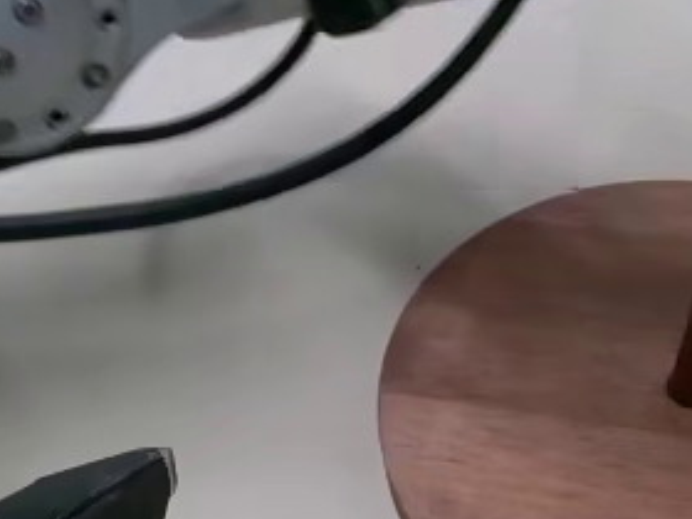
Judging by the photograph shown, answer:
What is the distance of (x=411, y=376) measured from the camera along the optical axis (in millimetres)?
231

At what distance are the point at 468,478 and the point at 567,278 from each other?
0.213 ft

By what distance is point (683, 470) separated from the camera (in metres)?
0.204

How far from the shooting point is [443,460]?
21.4 centimetres

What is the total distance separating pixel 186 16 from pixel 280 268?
0.077m

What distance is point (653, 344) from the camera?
0.229 metres

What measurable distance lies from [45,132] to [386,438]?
0.331 feet

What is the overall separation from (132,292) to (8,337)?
0.035m

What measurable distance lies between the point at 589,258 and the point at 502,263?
0.022m

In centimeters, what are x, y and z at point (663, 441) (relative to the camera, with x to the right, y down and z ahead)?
(7.1, 4.0, 20.9)

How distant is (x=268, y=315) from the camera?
0.857 ft

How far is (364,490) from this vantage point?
8.68 inches

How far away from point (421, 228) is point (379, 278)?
0.070 ft

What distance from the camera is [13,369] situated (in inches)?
10.22

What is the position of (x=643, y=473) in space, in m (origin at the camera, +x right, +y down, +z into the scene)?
(0.065, 0.046, 0.204)

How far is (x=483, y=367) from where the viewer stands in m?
0.230

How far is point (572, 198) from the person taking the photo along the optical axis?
26.9cm

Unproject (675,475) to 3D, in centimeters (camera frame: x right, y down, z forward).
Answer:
(7.1, 4.7, 20.3)
